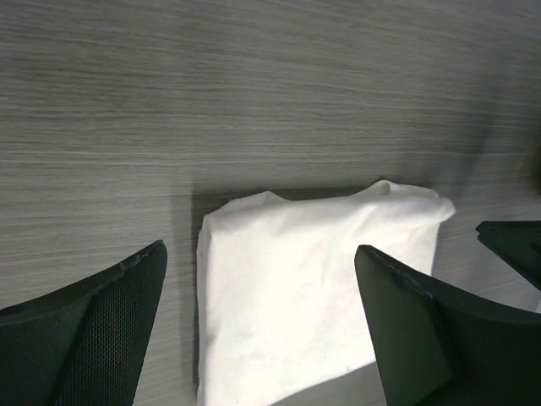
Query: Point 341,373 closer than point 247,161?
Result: No
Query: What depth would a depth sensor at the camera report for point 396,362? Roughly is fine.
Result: 10 centimeters
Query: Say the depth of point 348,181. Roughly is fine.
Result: 31 centimeters
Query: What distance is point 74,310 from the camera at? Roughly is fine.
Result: 7 centimeters
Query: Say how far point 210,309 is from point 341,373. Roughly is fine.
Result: 20 centimeters
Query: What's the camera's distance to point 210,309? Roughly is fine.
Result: 27 centimeters
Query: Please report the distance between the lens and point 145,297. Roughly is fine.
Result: 12 centimeters
